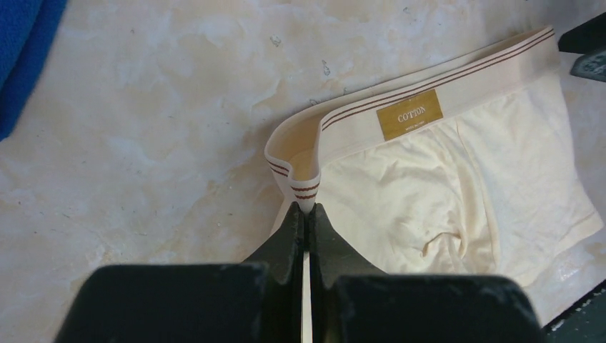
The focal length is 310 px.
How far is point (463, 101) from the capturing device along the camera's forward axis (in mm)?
244

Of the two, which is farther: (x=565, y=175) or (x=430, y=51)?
(x=565, y=175)

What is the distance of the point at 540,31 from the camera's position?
0.257m

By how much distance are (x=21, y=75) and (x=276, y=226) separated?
15.8 cm

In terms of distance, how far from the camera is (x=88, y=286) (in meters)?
0.035

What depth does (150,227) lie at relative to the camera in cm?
18.6

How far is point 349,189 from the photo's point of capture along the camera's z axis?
22.4 centimetres

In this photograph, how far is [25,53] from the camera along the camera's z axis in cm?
14.9

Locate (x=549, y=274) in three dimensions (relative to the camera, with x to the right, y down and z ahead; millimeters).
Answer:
(240, 102, 303)

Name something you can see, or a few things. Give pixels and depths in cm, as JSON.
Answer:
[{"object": "small gold label", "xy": [409, 113], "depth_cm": 22.8}]

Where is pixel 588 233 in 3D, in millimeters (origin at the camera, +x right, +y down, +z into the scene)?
(286, 63, 311)

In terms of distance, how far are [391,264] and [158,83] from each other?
204 mm

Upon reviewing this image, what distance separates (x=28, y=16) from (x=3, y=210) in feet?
0.330

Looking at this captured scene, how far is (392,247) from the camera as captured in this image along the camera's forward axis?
0.776ft

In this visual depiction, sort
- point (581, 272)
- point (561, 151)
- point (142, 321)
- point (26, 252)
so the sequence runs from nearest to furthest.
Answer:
point (142, 321)
point (26, 252)
point (561, 151)
point (581, 272)

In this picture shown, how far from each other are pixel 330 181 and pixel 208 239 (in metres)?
0.090

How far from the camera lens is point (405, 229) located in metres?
0.239

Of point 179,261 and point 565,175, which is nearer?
point 179,261
